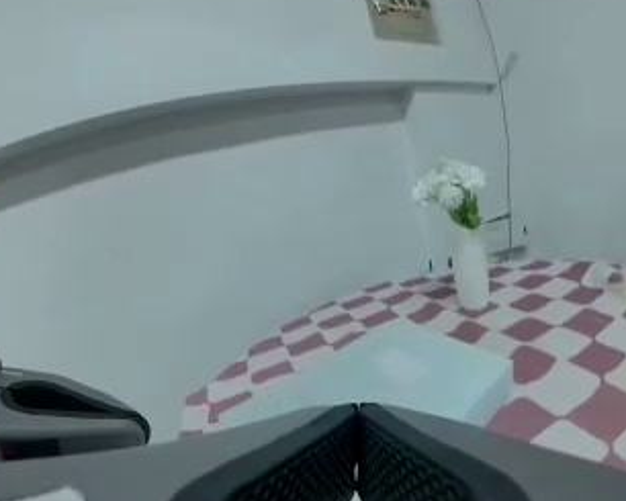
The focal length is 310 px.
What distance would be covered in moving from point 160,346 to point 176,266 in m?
0.31

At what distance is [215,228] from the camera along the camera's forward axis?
1153 mm

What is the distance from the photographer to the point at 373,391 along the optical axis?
1.162 feet

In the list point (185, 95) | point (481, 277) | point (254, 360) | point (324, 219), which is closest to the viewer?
point (481, 277)

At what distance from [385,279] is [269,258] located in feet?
1.85

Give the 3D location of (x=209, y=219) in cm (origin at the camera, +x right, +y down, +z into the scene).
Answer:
(-38.3, -11.3, 114.2)

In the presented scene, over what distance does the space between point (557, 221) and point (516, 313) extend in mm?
1330

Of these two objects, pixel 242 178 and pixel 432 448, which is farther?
pixel 242 178

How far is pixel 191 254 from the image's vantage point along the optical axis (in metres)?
1.13

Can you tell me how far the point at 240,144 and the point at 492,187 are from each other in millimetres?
1316

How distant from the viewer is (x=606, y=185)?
109.5cm

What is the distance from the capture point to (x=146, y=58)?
87.0 centimetres

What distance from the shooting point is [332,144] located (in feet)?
4.26

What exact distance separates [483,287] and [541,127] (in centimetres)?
137.5

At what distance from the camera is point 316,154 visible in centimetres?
127.4

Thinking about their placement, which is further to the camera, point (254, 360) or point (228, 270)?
point (228, 270)

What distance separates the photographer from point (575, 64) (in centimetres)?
104.9

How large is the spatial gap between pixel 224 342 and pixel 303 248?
492 millimetres

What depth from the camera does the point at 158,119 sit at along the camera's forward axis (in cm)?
104.5

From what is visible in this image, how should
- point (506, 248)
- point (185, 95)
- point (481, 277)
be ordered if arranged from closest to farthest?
point (481, 277), point (185, 95), point (506, 248)

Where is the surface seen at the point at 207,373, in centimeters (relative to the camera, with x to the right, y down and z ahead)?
(-42.4, 48.0, 117.4)

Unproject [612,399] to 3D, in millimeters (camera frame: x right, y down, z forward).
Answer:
(346, 180, 243)

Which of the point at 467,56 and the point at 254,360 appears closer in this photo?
the point at 254,360
